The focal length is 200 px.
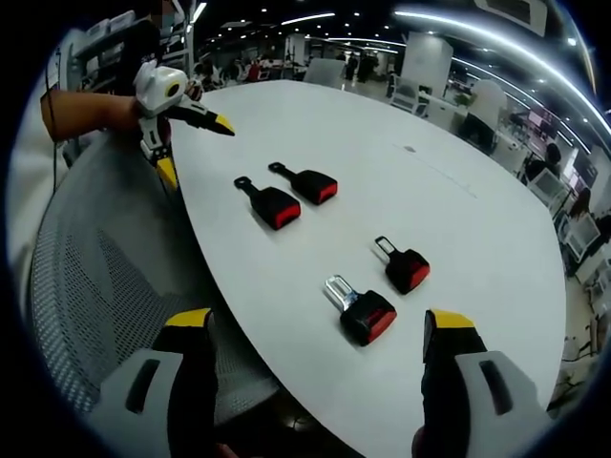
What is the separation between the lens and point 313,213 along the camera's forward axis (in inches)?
13.46

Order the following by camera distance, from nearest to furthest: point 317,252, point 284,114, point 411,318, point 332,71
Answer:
point 411,318
point 317,252
point 284,114
point 332,71

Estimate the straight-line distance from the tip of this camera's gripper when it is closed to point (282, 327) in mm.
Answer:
100

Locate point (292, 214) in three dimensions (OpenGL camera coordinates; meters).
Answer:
(-0.028, 0.023, -0.308)

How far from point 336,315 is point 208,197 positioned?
309 mm

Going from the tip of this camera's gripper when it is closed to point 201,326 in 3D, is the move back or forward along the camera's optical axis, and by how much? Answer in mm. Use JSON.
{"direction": "back", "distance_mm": 50}

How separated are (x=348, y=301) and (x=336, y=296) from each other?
1.7 cm

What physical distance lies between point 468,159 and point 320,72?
55.50 inches

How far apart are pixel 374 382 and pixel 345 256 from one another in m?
0.175

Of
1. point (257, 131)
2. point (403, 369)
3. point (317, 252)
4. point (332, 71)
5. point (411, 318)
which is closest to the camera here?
point (403, 369)

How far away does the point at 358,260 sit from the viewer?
281 millimetres

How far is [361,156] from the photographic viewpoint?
1.698 feet

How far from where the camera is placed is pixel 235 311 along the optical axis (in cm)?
21.2

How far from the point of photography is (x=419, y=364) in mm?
175

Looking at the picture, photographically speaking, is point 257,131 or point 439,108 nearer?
point 257,131

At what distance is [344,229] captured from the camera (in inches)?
12.65

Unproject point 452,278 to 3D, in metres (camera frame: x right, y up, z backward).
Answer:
(0.232, -0.081, -0.266)

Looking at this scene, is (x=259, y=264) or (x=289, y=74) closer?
(x=259, y=264)

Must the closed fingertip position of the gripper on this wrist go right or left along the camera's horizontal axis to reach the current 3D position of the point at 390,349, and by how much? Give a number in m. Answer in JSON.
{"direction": "right", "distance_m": 0.088}

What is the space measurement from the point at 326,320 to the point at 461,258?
0.279 metres

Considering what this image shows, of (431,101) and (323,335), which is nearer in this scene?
(323,335)

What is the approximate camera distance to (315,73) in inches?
56.01

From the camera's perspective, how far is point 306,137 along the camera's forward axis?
55.4 cm

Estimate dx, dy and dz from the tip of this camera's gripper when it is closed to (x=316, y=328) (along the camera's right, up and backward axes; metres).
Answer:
(0.002, -0.050, -0.083)

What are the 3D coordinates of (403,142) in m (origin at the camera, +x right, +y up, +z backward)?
(0.344, 0.323, -0.652)

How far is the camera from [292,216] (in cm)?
31.1

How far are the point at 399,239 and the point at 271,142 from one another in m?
0.421
